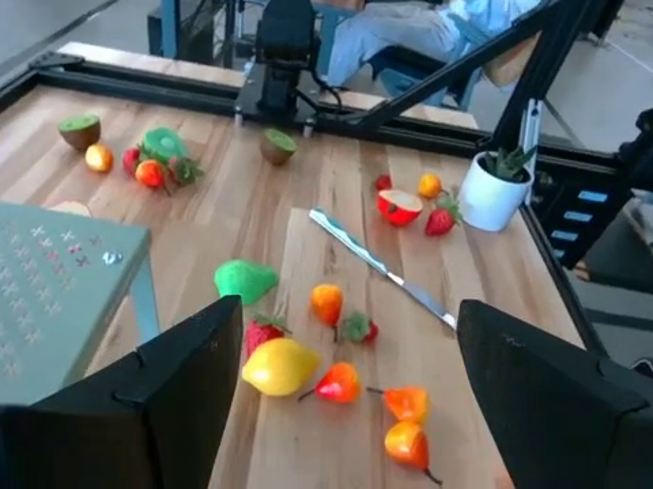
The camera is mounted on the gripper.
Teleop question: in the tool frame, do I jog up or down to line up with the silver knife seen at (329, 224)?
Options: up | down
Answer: down
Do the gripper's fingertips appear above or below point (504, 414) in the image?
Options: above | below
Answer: above
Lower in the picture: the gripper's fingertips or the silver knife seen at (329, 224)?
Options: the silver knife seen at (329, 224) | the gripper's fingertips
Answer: the gripper's fingertips
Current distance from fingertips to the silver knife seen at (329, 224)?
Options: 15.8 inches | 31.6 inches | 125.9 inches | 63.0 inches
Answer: 15.8 inches
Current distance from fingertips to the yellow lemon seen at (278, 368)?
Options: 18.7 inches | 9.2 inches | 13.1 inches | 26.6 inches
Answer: 9.2 inches
